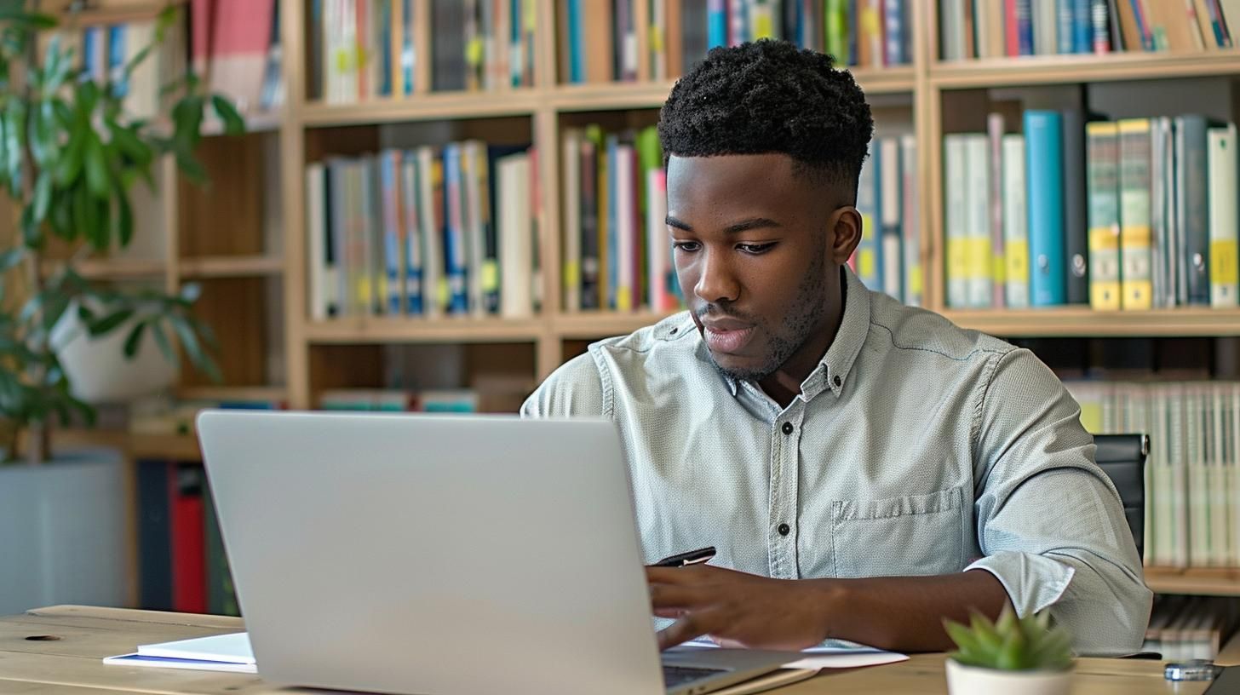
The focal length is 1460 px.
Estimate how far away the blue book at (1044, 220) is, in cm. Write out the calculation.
Opposite edges: (1043, 110), (1048, 306)
True size: about 32.7 cm
Size in pixels = sqrt((1048 - 1043)^2 + (306 - 110)^2) = 196 px
Depth = focal length * true size / size in pixels = 1460 * 32.7 / 196 = 243.6 cm
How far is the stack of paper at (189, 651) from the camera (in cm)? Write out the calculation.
Opposite edges: (103, 658), (256, 667)
True size: about 13.0 cm
Size in pixels = sqrt((256 - 103)^2 + (667 - 658)^2) = 153 px
Depth = focal length * true size / size in pixels = 1460 * 13.0 / 153 = 124.1 cm
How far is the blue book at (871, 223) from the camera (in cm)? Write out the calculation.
Opposite edges: (873, 139), (873, 290)
True size: about 26.3 cm
Size in pixels = 290 - 139 = 151 px
Depth = focal length * true size / size in pixels = 1460 * 26.3 / 151 = 254.3 cm
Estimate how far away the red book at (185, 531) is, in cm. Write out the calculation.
Opposite edges: (186, 469), (190, 613)
True size: about 30.8 cm
Size in pixels = sqrt((190 - 186)^2 + (613 - 469)^2) = 144 px
Depth = focal length * true size / size in pixels = 1460 * 30.8 / 144 = 312.3 cm
